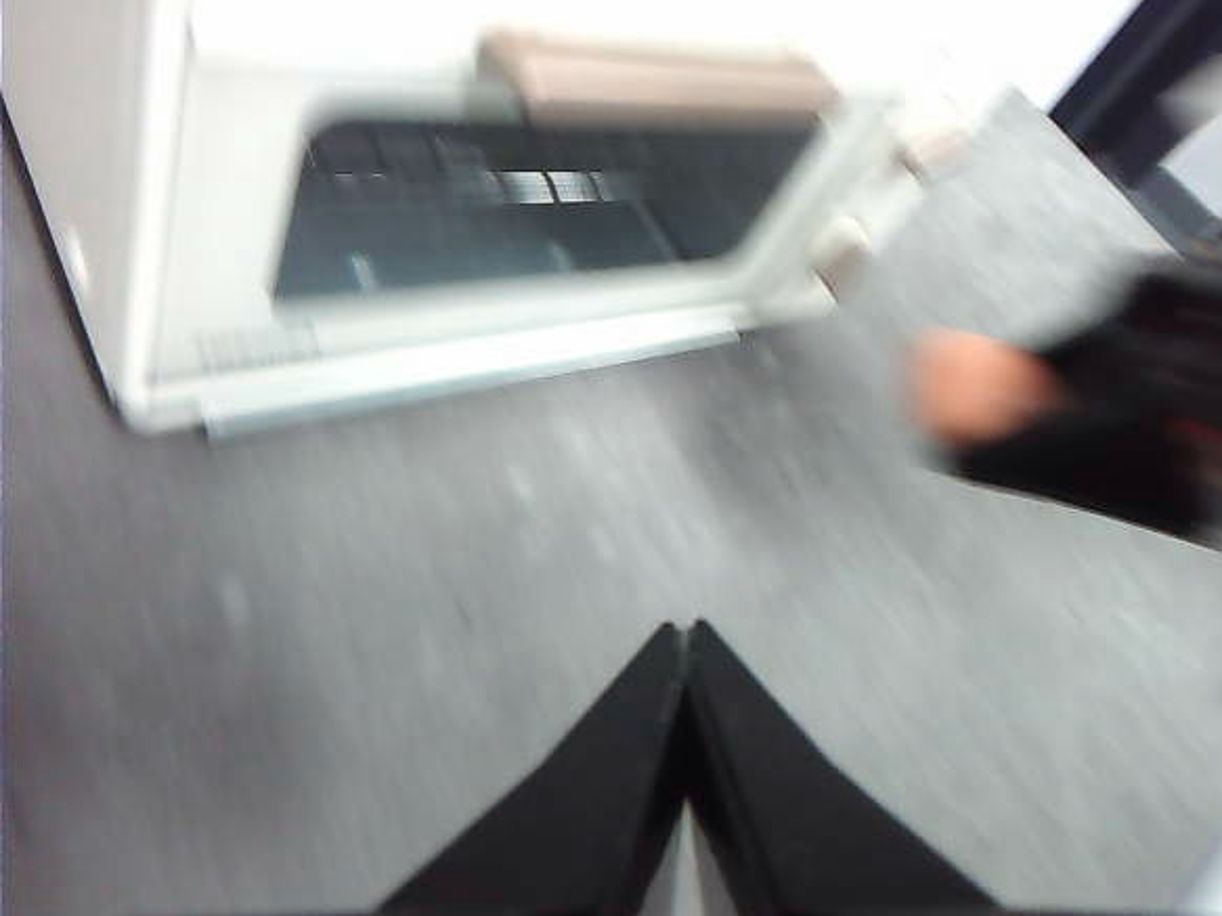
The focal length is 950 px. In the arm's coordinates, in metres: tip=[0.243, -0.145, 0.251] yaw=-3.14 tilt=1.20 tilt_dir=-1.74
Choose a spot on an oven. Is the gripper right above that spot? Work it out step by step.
Oven: at (147, 229)
Spot straight below the gripper: below the picture
Offset right in the picture ≈ -0.122 m
Offset up in the picture ≈ 0.157 m
Picture right, in the arm's axes = (cos(yaw), sin(yaw)) = (cos(-3.14), sin(-3.14)) = (-1.000, -0.002)
Picture up, in the arm's axes = (-sin(yaw), cos(yaw)) = (0.002, -1.000)
Move = offset right × picture right + offset up × picture up = -0.122 × (-1.000, -0.002) + 0.157 × (0.002, -1.000) = (0.122, -0.157) m
Goal = tip + move = (0.243, -0.145) + (0.122, -0.157) = (0.365, -0.302) m
Distance to move = √(0.122² + (-0.157)²) = 0.199 m
Lined up (within 0.02 m)? 0.199 ≥ 0.02, so no
